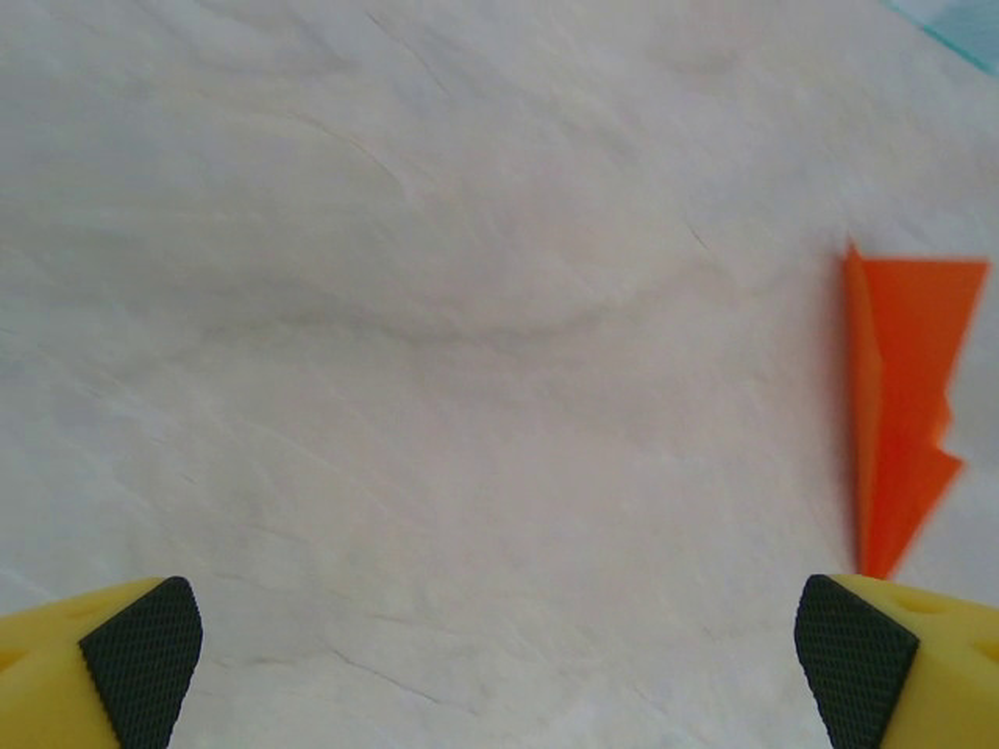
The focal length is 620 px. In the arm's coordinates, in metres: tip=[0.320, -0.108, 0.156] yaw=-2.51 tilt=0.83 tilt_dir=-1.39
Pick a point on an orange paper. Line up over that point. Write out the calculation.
Orange paper: at (910, 308)
Where the gripper would land: (323, 575)
Gap right in the image ~ 0.286 m
Gap up in the image ~ 0.127 m
Image right, in the arm's axes = (cos(yaw), sin(yaw)) = (cos(-2.51), sin(-2.51)) = (-0.807, -0.590)
Image up, in the arm's axes = (-sin(yaw), cos(yaw)) = (0.590, -0.807)
Move = gap right * image right + gap up * image up = 0.286 * (-0.807, -0.590) + 0.127 * (0.590, -0.807) = (-0.156, -0.271) m
New position = tip + move = (0.320, -0.108) + (-0.156, -0.271) = (0.164, -0.379) m
Length of the move = sqrt((-0.156)**2 + (-0.271)**2) = 0.313 m
Lined up before the move (within 0.02 m)? 0.313 >= 0.02, so no
